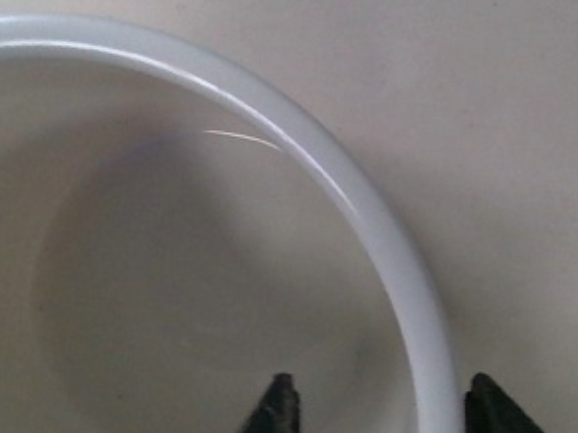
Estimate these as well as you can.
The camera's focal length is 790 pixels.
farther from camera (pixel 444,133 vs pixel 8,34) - pixel 444,133
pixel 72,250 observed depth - 16.8 centimeters
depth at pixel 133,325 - 17.0 centimeters
